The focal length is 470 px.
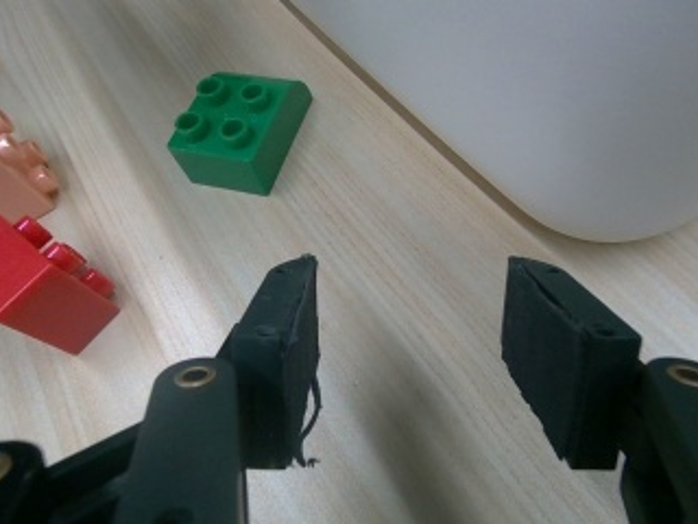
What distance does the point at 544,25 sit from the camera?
0.088 m

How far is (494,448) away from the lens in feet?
0.386

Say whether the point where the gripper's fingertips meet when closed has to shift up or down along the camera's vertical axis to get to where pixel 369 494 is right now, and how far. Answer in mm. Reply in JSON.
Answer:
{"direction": "down", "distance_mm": 49}

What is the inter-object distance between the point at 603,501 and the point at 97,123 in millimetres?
217

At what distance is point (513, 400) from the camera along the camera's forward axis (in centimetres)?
12.2

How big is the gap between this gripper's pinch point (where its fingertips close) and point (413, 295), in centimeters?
2.9

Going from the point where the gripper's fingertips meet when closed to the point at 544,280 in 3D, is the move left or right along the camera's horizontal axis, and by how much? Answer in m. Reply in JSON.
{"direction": "right", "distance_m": 0.021}

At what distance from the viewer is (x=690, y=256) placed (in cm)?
13.3

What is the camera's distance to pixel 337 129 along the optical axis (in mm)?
176

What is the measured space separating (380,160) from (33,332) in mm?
117

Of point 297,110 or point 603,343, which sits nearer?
point 603,343

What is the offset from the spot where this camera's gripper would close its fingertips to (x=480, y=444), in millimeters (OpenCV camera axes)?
(20, 38, 7)

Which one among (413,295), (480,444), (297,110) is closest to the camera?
(480,444)

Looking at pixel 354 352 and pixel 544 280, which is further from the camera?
pixel 354 352

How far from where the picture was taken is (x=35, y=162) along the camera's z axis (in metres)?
0.179

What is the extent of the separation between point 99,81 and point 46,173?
0.190 ft

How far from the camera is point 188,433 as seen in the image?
5.6 cm

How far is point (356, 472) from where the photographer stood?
120 mm

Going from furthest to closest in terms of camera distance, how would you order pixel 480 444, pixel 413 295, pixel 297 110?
pixel 297 110 > pixel 413 295 > pixel 480 444

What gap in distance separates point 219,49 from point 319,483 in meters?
0.180

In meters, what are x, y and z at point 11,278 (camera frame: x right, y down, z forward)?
(-0.087, 0.004, 0.125)

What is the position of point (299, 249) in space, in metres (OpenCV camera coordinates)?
(-0.016, -0.004, 0.154)

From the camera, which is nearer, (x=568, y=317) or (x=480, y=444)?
(x=568, y=317)

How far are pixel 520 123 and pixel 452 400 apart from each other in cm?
7.3

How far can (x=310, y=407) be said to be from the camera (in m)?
0.130

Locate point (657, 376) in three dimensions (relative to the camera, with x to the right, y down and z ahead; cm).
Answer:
(4.3, 1.6, 6.3)

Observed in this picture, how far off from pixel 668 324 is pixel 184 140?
15.6 cm
